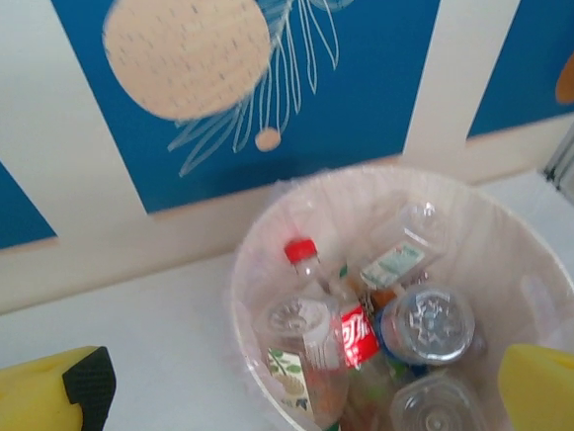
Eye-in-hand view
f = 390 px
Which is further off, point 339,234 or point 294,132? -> The more distant is point 294,132.
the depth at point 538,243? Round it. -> Roughly 12 inches from the viewpoint.
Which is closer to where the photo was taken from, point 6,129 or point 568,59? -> It's point 6,129.
